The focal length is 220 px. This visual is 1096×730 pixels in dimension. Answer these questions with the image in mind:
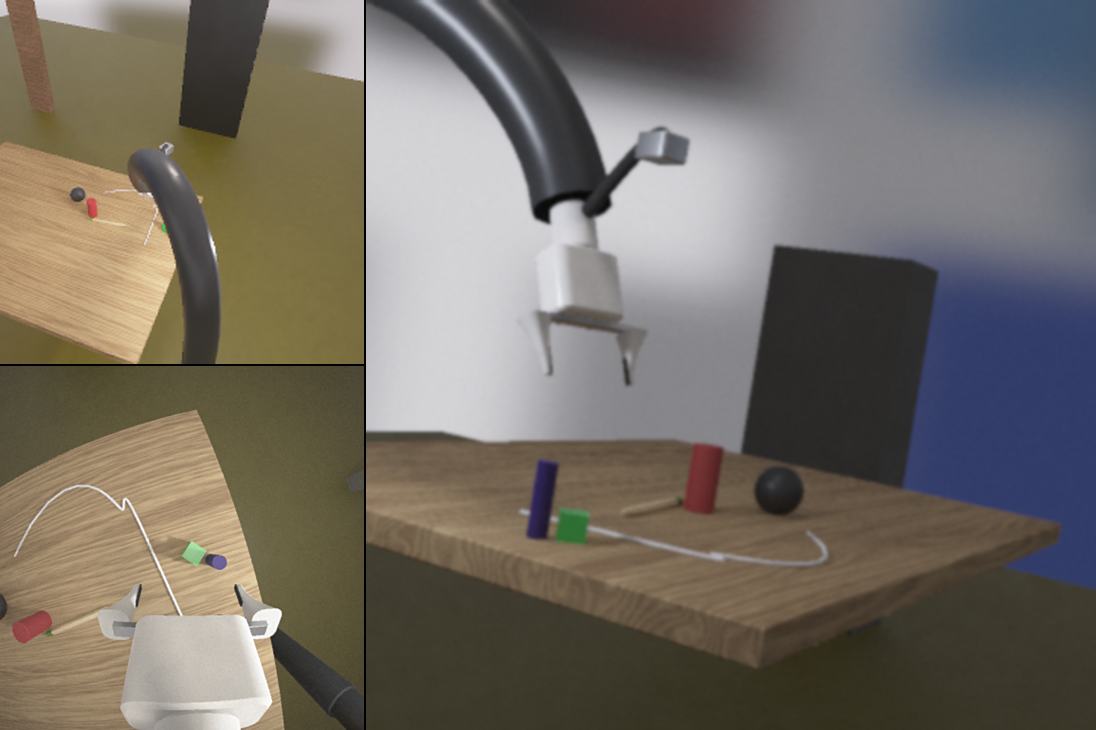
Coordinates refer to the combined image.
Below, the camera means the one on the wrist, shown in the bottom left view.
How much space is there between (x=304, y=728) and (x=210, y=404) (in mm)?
2226

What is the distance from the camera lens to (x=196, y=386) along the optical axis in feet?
3.41

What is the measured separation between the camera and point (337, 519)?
1.06 m

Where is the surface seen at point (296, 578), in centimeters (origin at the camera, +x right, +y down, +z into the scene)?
(60.0, 16.1, 105.4)

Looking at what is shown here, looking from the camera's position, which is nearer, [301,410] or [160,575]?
[160,575]

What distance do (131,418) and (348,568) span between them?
1502 millimetres

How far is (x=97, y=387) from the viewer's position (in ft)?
3.35

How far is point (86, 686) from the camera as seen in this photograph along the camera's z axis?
32.0cm

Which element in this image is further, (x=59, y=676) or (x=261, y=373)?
(x=261, y=373)

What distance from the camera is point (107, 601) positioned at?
1.057ft

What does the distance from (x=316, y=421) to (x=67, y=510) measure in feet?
4.82

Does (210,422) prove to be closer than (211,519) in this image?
No

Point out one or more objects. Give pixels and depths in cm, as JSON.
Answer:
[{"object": "cylinder", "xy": [216, 561], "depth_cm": 26.3}, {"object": "block", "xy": [193, 553], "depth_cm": 30.2}, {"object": "pencil", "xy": [74, 623], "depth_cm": 31.1}]

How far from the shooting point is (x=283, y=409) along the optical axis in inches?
41.63

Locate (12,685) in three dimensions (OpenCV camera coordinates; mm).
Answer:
(-361, 295, 313)

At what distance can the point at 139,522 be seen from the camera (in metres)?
0.32

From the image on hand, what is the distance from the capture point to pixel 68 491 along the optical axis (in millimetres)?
320

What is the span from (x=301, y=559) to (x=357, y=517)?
526 mm
